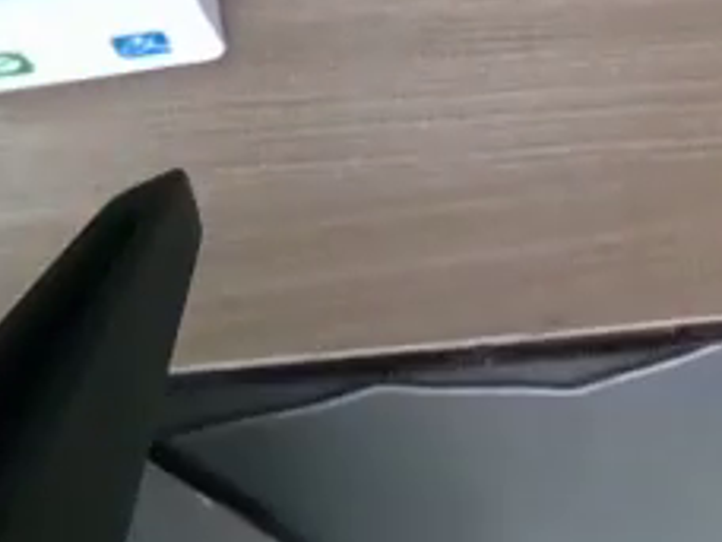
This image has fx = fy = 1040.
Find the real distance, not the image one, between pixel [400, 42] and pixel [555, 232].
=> 8.7 cm
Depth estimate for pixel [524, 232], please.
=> 35.9 cm
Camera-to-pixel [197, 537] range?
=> 89.0 cm
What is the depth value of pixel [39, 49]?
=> 34.7 cm
